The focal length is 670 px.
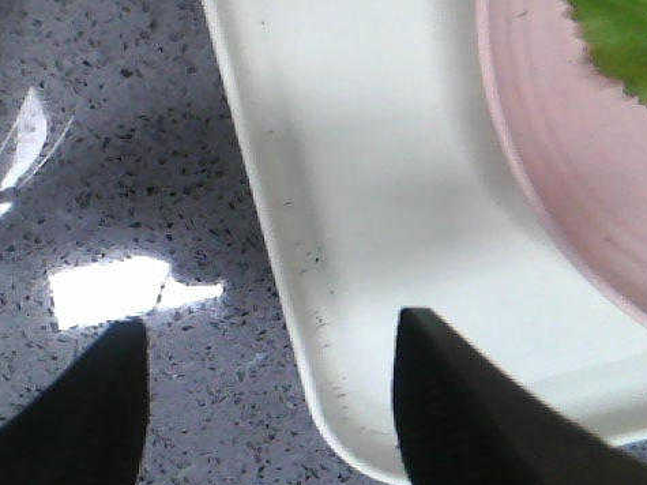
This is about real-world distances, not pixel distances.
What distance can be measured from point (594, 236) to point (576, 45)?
5.1cm

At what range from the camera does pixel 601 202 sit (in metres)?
0.188

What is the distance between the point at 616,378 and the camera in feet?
0.664

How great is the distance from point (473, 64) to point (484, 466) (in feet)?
0.418

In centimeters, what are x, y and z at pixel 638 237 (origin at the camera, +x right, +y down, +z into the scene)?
(8.5, -0.2, 19.1)

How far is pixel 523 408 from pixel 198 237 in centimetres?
12.0

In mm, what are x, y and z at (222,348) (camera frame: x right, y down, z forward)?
(-29, 31, 196)

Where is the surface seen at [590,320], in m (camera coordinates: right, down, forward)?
(0.074, 0.022, 0.199)

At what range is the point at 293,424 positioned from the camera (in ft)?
0.659

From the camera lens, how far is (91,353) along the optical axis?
0.100 meters

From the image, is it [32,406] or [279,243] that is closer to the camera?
[32,406]

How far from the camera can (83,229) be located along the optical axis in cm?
18.8

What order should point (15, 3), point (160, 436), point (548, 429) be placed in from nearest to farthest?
point (548, 429) → point (15, 3) → point (160, 436)

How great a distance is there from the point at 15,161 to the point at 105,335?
10.2 cm

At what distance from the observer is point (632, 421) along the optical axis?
0.201m

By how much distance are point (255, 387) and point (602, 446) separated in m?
0.129

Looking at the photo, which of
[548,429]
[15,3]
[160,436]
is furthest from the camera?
[160,436]

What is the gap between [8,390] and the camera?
0.195 metres

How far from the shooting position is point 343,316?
0.195 metres

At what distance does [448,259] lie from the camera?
0.194m

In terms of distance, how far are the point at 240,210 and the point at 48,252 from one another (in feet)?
0.186

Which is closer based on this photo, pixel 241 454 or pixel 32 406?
pixel 32 406
